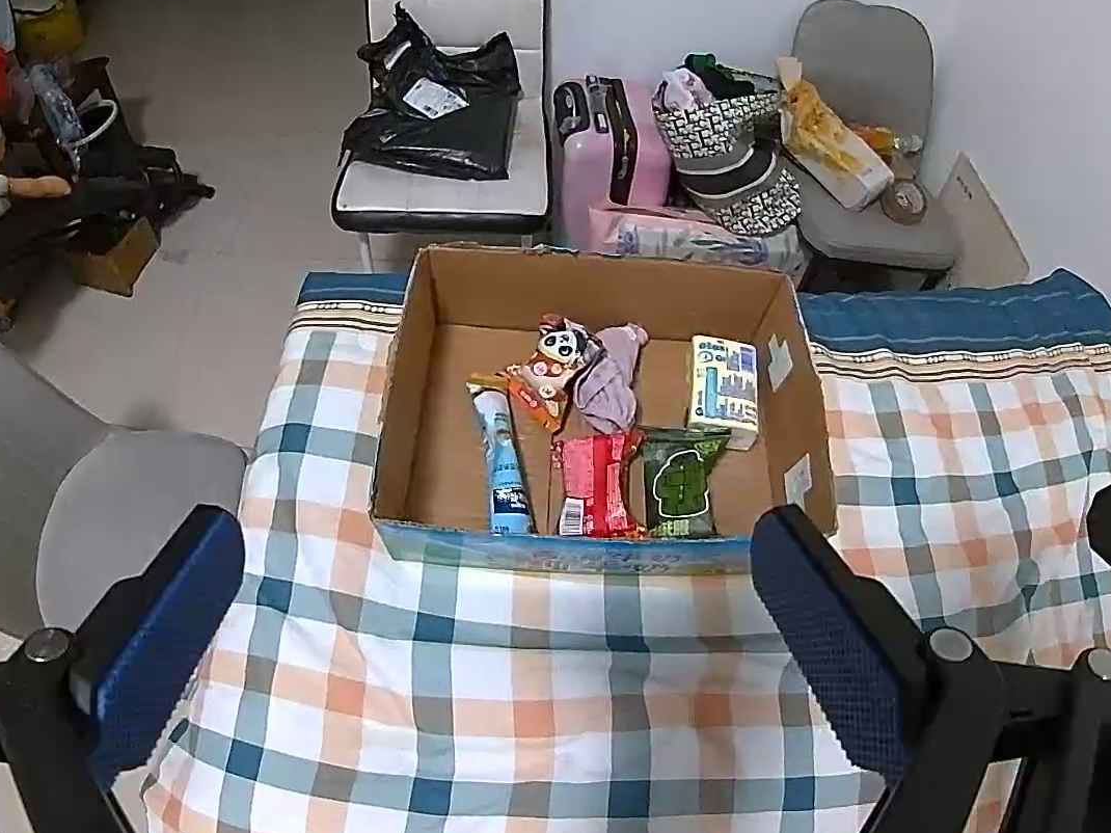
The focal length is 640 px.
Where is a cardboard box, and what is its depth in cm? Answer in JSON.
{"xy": [115, 267], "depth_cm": 162.6}
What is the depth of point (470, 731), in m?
0.405
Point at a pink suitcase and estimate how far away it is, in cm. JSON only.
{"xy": [618, 159], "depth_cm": 127.0}
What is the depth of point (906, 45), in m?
1.172
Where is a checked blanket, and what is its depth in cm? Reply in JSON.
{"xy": [410, 763], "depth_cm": 39.5}
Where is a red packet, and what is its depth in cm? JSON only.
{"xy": [594, 463], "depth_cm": 51.8}
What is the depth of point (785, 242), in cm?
126.8
